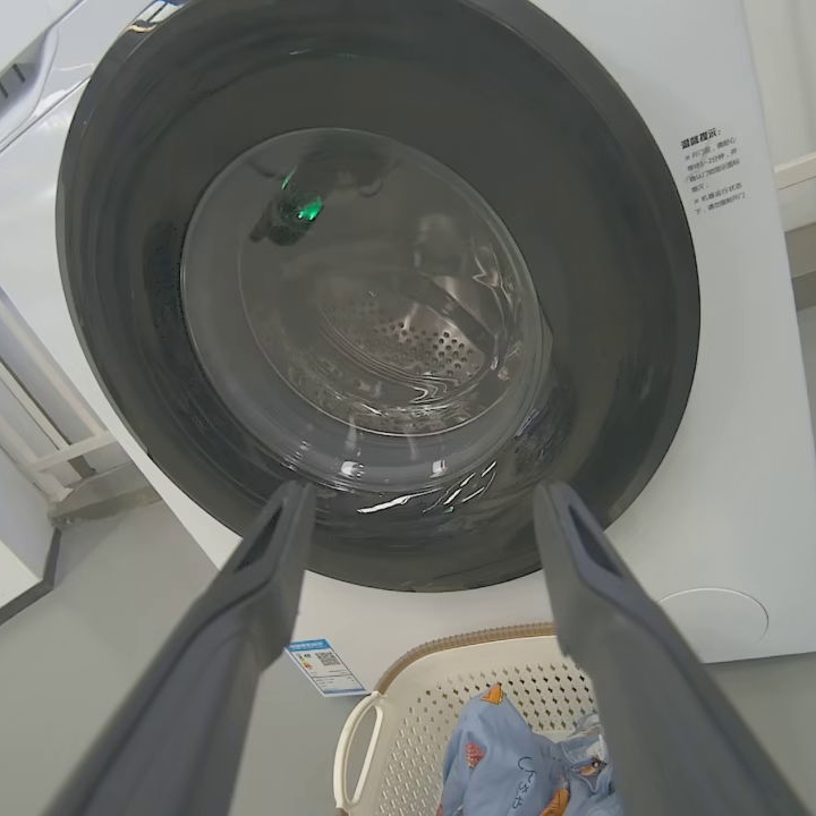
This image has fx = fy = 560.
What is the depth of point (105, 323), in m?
0.435
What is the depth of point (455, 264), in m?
0.400
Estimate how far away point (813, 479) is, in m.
0.391
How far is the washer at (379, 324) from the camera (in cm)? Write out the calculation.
Real size ≈ 56.6 cm
Edges: (52, 353), (790, 288)
Size in pixels = √((790 - 52)² + (353 - 288)²) = 741 px
Distance from the camera = focal length × real size / size in pixels = 560 × 56.6 / 741 = 42.8 cm
